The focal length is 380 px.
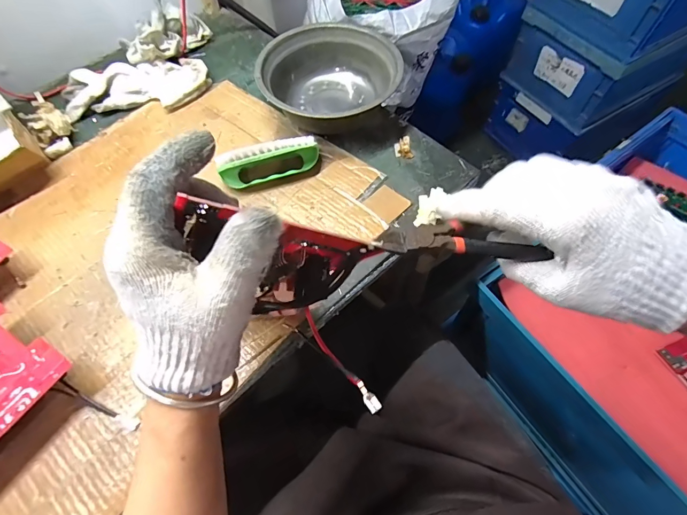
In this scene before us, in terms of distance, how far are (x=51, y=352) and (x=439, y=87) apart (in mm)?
1274

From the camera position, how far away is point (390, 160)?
0.497 meters

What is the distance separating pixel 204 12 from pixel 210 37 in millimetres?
84

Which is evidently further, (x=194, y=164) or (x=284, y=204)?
(x=284, y=204)

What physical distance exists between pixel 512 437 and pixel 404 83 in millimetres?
842

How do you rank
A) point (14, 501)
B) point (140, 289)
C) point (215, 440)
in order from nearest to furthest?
1. point (140, 289)
2. point (215, 440)
3. point (14, 501)

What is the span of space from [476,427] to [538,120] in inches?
48.49

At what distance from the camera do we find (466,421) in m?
0.466

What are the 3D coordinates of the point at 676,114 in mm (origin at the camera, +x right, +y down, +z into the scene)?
(793, -341, 893)

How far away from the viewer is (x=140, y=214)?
7.37 inches

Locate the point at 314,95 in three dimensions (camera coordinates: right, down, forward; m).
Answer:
(-0.044, -0.242, 0.560)

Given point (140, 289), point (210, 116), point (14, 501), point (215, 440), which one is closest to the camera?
point (140, 289)

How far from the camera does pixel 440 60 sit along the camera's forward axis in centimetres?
120.6

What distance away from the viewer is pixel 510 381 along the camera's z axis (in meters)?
0.721

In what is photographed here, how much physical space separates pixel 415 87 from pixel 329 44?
21.18 inches

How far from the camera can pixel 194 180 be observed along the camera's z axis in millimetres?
222

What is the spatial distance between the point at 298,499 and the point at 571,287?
0.381 meters

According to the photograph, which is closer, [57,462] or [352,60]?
[57,462]

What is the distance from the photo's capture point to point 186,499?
21.3 cm

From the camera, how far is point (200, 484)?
0.723 feet

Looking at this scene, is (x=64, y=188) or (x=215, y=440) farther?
(x=64, y=188)

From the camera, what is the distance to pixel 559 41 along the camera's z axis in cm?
111.3

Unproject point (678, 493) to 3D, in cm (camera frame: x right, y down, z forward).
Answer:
(39.9, 28.2, 44.7)
